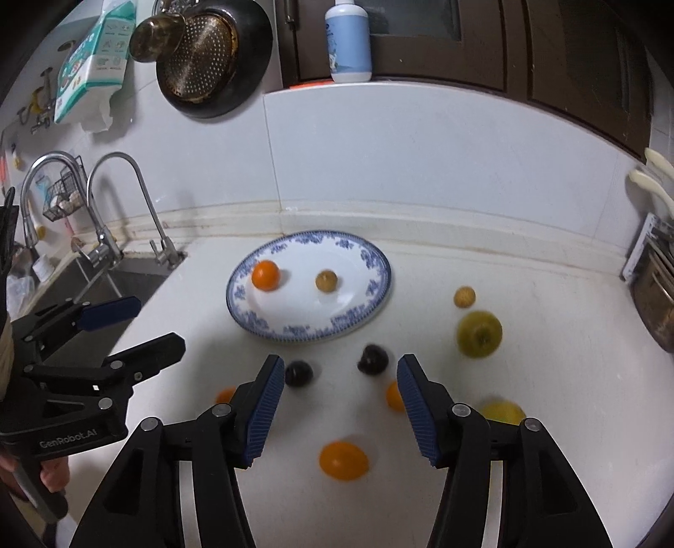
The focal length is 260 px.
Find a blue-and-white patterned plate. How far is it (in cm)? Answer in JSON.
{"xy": [295, 312], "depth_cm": 29.8}
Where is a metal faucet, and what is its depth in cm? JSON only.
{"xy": [169, 256], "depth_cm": 41.3}
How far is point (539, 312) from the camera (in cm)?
27.0
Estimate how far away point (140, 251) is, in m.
0.481
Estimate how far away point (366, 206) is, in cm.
38.6
